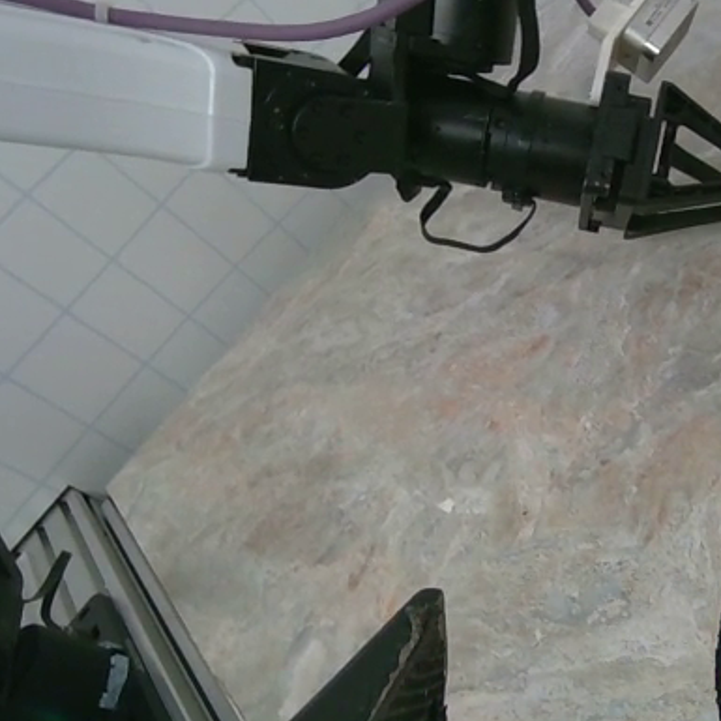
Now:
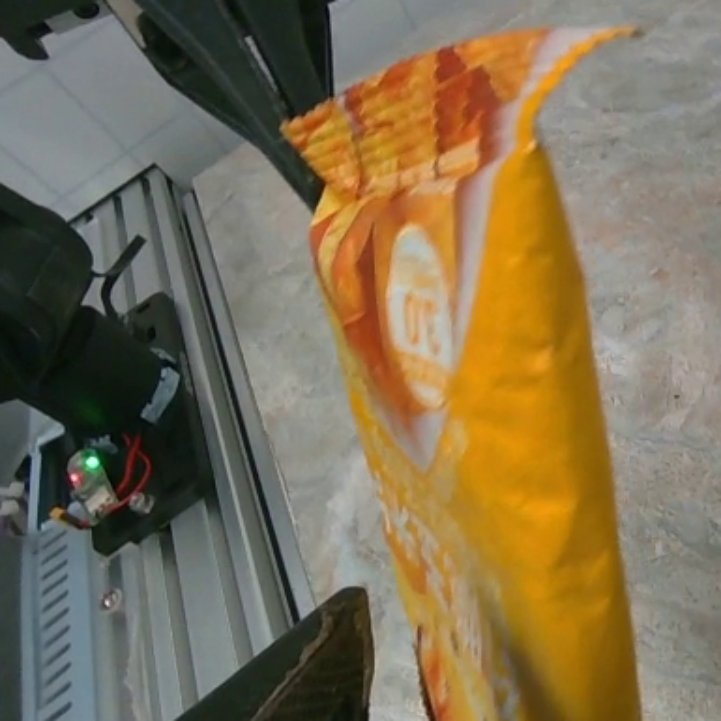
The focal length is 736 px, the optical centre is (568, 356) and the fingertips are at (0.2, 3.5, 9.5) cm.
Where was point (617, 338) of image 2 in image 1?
[472, 486]
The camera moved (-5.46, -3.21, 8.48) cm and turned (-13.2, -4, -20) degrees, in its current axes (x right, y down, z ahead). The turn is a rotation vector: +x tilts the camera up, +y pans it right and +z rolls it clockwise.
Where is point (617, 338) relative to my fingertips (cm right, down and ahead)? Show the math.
Same point in image 1: (472, 486)
Lens distortion: small
Without the rotation = (472, 486) rotated by (13.2, 4, 20) degrees = (515, 287)
Parallax in x = 515 − 617 = -102 px
Pixels from centre = 515 − 568 = -53 px
Depth = (focal length × move right − pixels from centre × move ahead) ÷ parallax = (736 × (-5.46) − (-53) × 8.48) ÷ (-102) = (-4018.56 − (-449.44)) ÷ (-102) = -3569.12 ÷ (-102) = 35.0 cm
Right of the camera = (x − centre x) × depth ÷ focal length = (617 − 568) × 35.0 ÷ 736 = 2.3 cm
Down from the camera = (y − centre y) × depth ÷ focal length = (338 − 356) × 35.0 ÷ 736 = -0.9 cm
From the fingertips = (right, down, depth) − fingertips = (2.3, -0.9, 35.0) − (0.2, 3.5, 9.5) = (2.1, -4.4, 25.5) cm
Would the fingertips close on that exact spot? no
